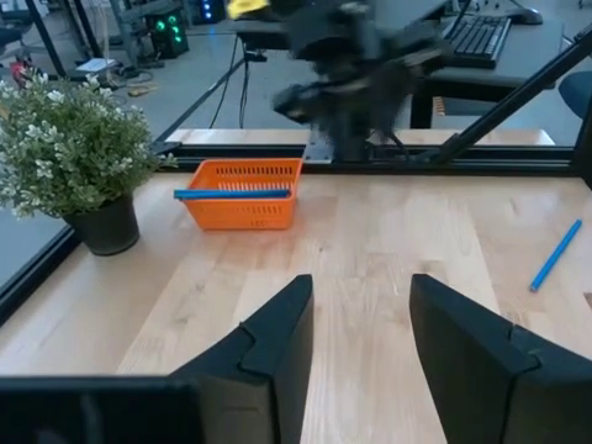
Prompt: Q: how far are the fingertips from the blue stick at (549, 265), in mm?
Response: 432 millimeters

